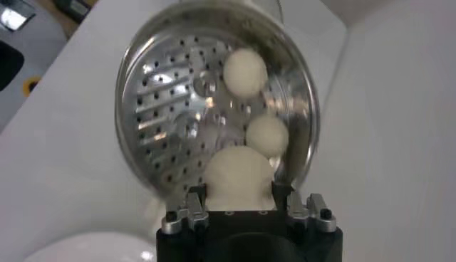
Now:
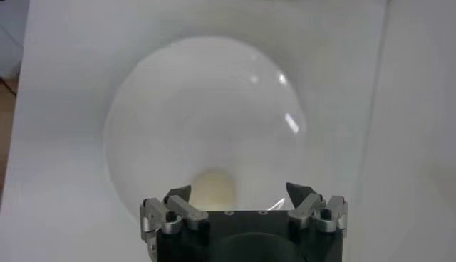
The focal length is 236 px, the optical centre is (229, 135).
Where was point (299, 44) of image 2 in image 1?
hidden
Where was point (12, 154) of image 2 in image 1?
out of view
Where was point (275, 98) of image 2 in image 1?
out of view
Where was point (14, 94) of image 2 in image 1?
out of view
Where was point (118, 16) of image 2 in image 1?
[40, 199]
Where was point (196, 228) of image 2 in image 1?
on the gripper
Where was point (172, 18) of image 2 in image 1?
[88, 204]
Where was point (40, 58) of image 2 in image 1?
out of view
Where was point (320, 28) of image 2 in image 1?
hidden
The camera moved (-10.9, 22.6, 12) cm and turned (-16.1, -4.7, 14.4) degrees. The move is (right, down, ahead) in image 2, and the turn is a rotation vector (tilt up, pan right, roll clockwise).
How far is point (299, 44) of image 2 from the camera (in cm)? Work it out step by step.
Same point in image 1: hidden, so can't triangulate
Estimated depth: about 41.7 cm
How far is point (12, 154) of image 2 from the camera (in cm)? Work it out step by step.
Same point in image 1: out of view, so can't triangulate
Estimated depth: about 29.0 cm
